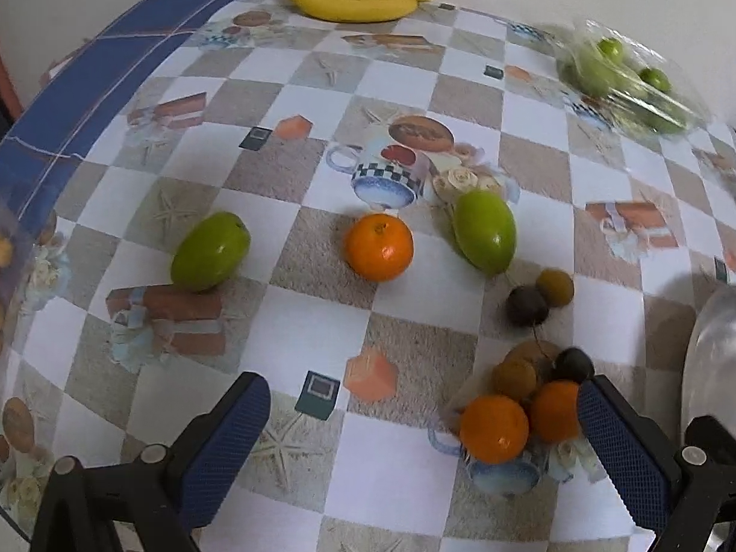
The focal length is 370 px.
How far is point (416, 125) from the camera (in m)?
0.288
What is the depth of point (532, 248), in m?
0.253
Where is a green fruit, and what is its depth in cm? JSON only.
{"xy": [214, 248], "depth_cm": 18.6}
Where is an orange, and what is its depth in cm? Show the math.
Location: (378, 246)
Edges: (344, 247), (413, 247)
Size in the image = 413 - 344 = 69 px
Actual size ≈ 3.9 cm
Distance = focal length · actual size / size in the image = 370 · 3.9 / 69 = 20.9 cm
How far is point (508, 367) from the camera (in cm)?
19.5
